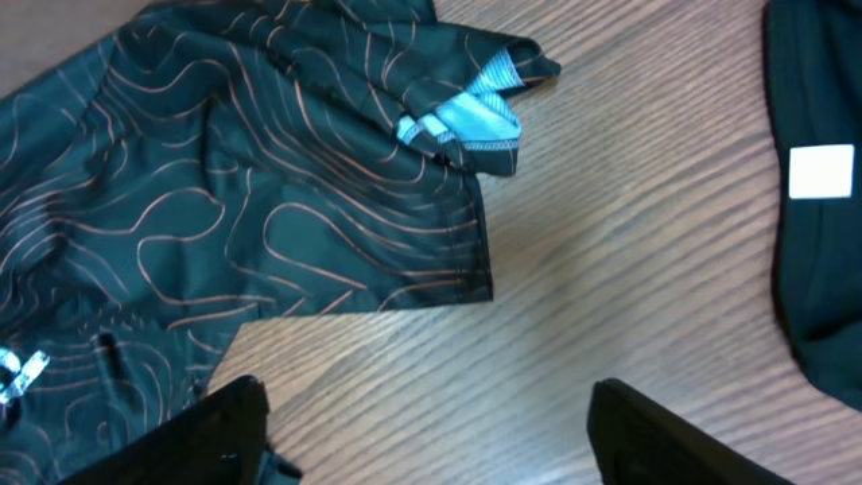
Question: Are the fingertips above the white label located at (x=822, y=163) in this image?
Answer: No

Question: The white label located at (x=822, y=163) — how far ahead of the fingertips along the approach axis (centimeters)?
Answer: 15.3 cm

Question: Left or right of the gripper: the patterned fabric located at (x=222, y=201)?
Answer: Left

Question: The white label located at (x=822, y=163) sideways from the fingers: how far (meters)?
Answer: Right by 0.206 m

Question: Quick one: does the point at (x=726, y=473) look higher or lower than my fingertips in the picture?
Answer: Lower

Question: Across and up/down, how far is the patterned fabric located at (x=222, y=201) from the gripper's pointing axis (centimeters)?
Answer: Left by 13.0 cm / down by 2.0 cm

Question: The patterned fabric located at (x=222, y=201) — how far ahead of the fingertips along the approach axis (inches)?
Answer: 7.4 in

